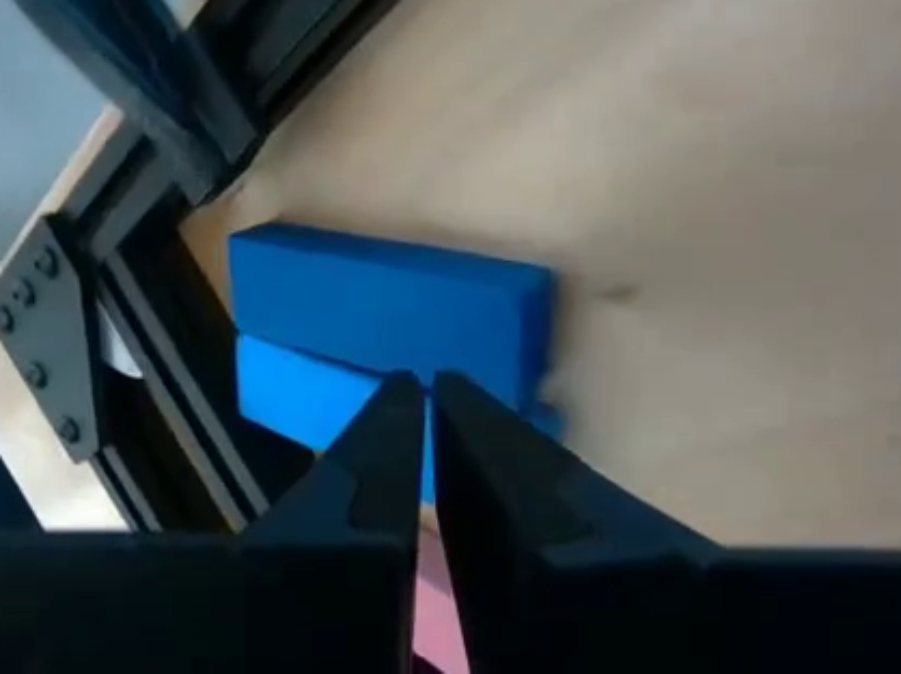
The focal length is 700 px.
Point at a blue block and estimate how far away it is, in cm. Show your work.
Position in the image: (378, 304)
Edge pixels: (375, 370), (399, 241)
Apparent span = √((399 - 375)² + (370 - 241)²) = 131 px
Physical span ≈ 2.7 cm
Depth = focal length · physical span / apparent span = 700 · 2.7 / 131 = 14.4 cm
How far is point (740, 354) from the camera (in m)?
0.114
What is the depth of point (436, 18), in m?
0.125
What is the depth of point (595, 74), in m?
0.112
